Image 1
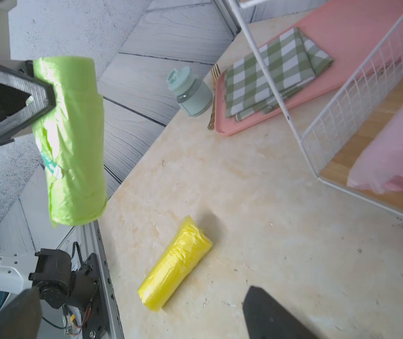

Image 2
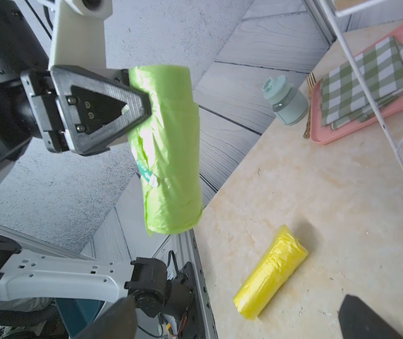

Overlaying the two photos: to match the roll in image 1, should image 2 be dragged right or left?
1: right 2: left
2: left
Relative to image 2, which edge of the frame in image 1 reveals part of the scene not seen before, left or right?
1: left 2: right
2: right
